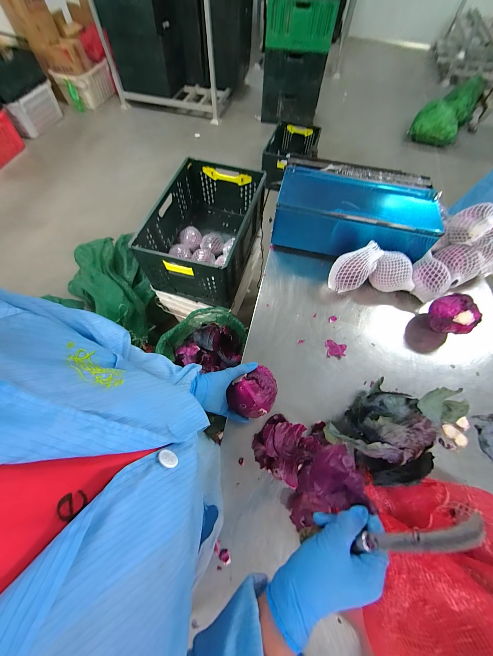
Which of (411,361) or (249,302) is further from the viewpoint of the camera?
(249,302)

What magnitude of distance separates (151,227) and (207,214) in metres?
0.518

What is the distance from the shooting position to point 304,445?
56.9 cm

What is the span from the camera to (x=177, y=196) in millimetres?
1176

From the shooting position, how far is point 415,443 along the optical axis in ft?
1.536

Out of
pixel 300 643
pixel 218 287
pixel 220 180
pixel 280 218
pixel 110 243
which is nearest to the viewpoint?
pixel 300 643

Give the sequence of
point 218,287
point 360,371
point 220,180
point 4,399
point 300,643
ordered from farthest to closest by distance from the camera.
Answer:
point 220,180 → point 218,287 → point 360,371 → point 300,643 → point 4,399

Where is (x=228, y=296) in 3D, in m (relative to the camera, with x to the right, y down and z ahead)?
(-0.082, -0.139, 1.060)

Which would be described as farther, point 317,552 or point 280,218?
point 280,218

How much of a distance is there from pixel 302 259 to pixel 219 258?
451 millimetres

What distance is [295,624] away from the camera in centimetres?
23.6

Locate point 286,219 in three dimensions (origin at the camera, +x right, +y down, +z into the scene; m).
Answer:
(0.130, -0.354, 0.772)

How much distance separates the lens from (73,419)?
18.1 centimetres

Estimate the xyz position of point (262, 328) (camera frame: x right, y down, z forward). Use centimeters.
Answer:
(5.0, 0.1, 73.0)

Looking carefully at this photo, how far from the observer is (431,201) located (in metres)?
0.785

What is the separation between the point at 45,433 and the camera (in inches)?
6.41

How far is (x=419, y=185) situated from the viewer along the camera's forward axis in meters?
0.801

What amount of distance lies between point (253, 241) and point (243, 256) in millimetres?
191

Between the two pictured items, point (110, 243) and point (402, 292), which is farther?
point (110, 243)

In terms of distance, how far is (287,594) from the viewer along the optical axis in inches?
9.79

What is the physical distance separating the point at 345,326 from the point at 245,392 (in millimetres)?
415

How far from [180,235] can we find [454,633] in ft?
4.702

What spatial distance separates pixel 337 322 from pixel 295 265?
0.256m
